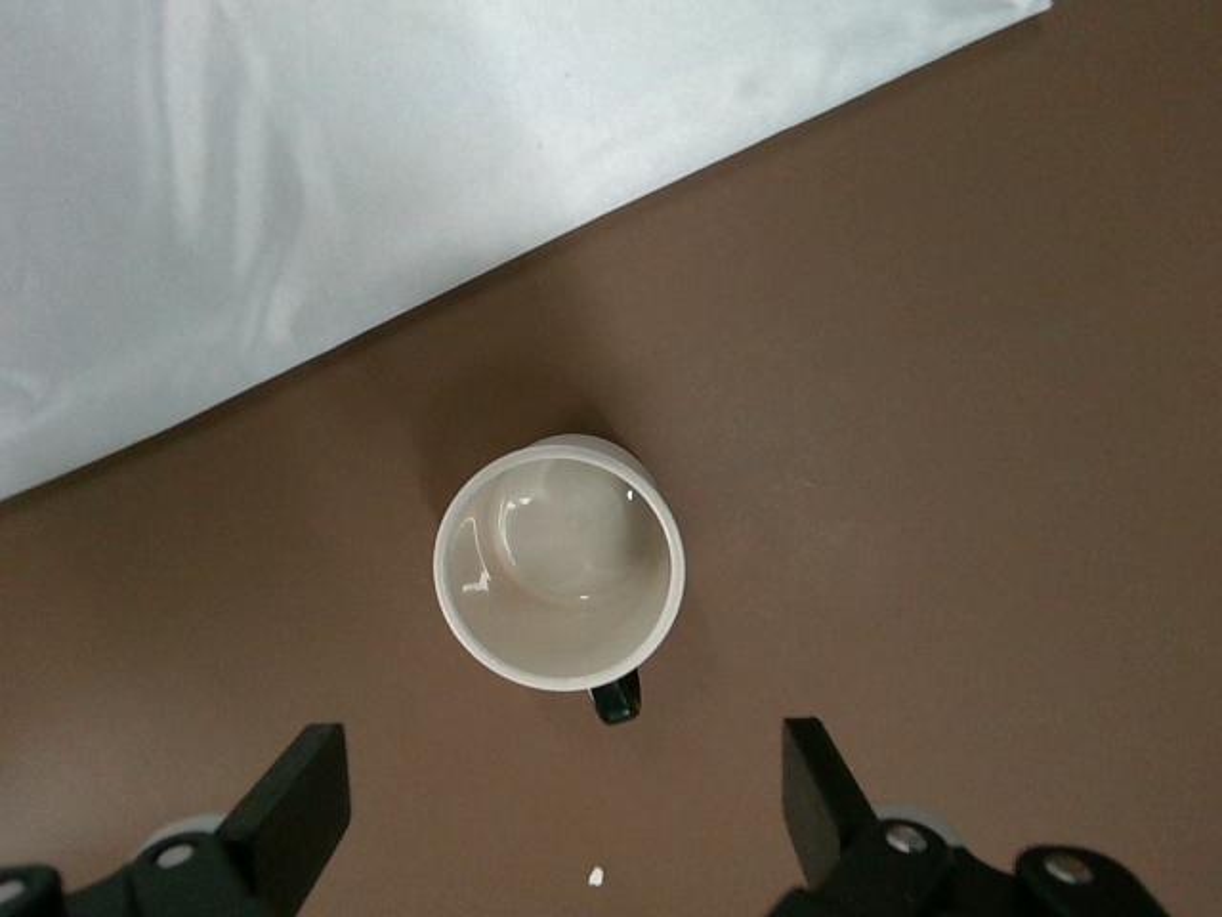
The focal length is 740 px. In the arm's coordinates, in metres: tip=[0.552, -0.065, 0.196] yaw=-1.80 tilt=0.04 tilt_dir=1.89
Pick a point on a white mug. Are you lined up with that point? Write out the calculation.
White mug: pixel (558, 554)
Where the gripper would land: (601, 531)
Offset right in the image ≈ -0.021 m
Offset up in the image ≈ -0.011 m
Image right, in the arm's axes = (cos(yaw), sin(yaw)) = (cos(-1.80), sin(-1.80)) = (-0.227, -0.974)
Image up, in the arm's axes = (-sin(yaw), cos(yaw)) = (0.974, -0.227)
Move = offset right × image right + offset up × image up = -0.021 × (-0.227, -0.974) + (-0.011) × (0.974, -0.227) = (-0.006, 0.023) m
New position = tip + move = (0.552, -0.065) + (-0.006, 0.023) = (0.546, -0.042) m
Distance to move = √((-0.006)² + 0.023²) = 0.024 m
Lined up (within 0.02 m)? 0.024 ≥ 0.02, so no
